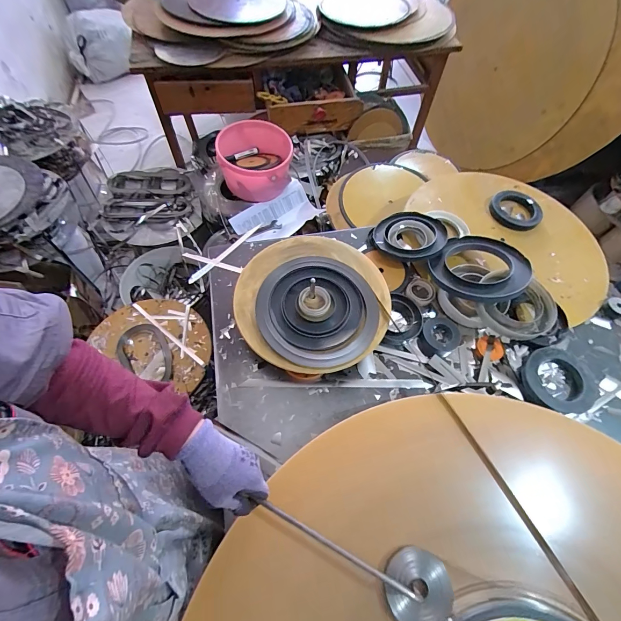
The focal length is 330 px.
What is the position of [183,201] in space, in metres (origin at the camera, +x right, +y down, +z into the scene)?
(-0.459, -0.396, 1.187)

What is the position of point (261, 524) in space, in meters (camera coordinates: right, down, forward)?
(-0.066, 0.288, 0.441)

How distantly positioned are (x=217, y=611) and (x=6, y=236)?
120.5 cm

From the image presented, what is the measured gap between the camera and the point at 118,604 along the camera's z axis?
0.668 feet

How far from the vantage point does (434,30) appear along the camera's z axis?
3.878ft

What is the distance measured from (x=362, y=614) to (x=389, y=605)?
35mm

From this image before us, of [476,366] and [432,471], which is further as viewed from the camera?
[476,366]

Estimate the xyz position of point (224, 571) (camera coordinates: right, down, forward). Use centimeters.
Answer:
(-11.0, 33.6, 42.2)

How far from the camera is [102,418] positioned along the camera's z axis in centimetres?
34.4

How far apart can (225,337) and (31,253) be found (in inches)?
36.23

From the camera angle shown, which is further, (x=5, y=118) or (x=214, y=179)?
(x=5, y=118)

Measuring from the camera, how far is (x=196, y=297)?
1133 mm

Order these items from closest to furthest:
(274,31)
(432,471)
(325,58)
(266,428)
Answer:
(432,471) < (266,428) < (274,31) < (325,58)

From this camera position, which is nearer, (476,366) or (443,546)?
(443,546)

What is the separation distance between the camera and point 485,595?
414 millimetres

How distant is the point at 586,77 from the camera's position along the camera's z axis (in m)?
1.46

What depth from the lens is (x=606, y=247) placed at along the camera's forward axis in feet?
5.78

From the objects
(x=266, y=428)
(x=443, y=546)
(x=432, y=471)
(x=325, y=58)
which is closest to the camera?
(x=443, y=546)

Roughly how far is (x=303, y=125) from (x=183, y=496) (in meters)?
1.14

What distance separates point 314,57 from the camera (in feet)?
3.66

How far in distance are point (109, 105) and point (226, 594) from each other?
234.0cm

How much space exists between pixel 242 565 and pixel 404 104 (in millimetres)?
1669

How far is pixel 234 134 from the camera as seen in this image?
3.223ft
